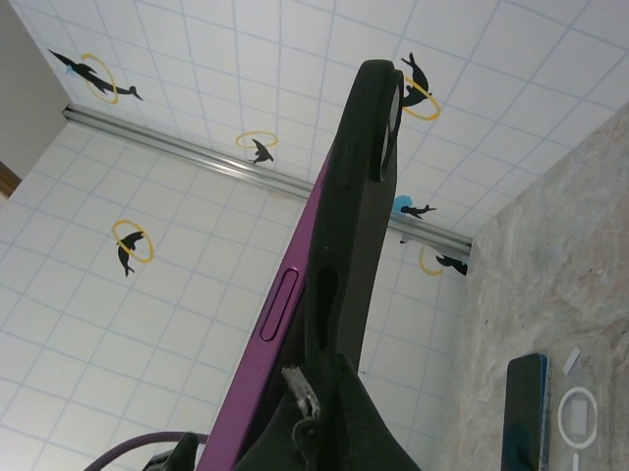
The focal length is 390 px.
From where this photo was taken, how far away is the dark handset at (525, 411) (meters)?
0.424 meters
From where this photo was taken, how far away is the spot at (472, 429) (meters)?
0.539 meters
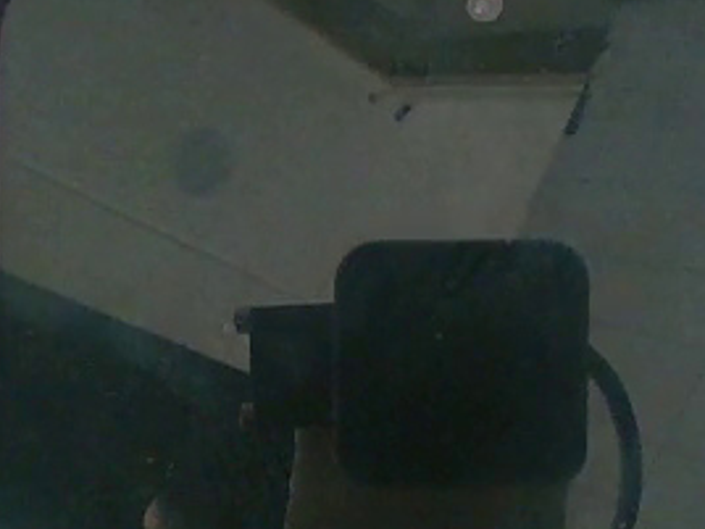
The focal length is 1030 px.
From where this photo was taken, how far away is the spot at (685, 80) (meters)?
0.088 meters
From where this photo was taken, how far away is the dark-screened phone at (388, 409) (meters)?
0.087 meters
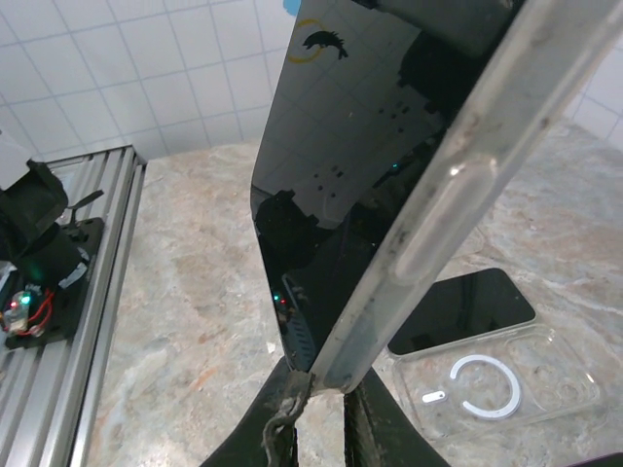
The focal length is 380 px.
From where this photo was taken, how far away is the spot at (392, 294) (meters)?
0.063 meters
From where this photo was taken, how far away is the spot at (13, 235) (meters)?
0.369 meters
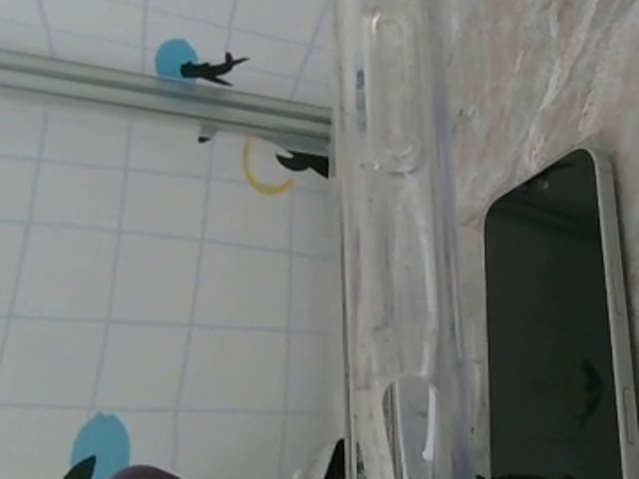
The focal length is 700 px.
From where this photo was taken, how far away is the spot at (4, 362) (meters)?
0.673 meters
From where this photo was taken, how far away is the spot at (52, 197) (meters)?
0.735 meters
